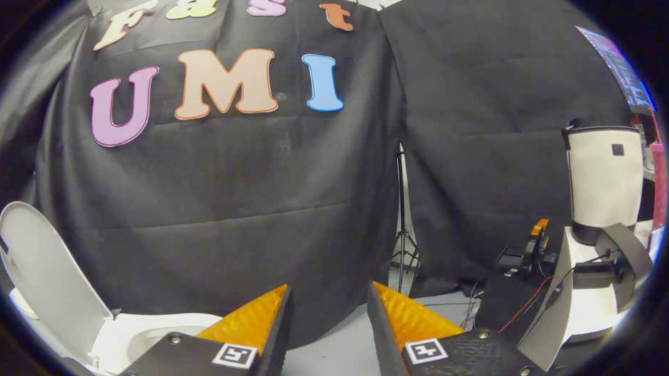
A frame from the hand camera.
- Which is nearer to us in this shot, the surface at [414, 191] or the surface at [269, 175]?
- the surface at [269, 175]
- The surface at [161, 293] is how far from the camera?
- about 25.2 inches
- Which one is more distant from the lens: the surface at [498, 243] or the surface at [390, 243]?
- the surface at [390, 243]
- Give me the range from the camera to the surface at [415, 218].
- about 42.3 inches
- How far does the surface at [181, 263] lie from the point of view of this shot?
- about 27.0 inches
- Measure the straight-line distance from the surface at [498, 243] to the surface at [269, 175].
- about 39.9 inches
